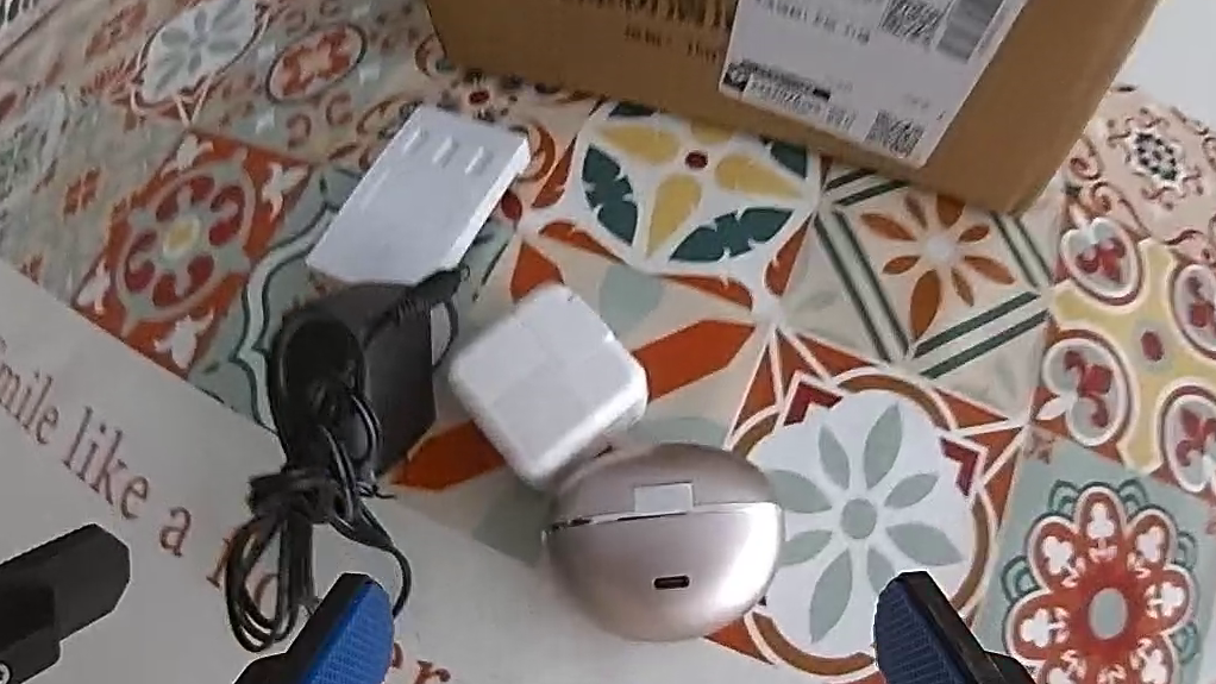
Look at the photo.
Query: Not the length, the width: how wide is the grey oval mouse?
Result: About 62 mm across.
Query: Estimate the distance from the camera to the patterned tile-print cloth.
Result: Approximately 207 mm.
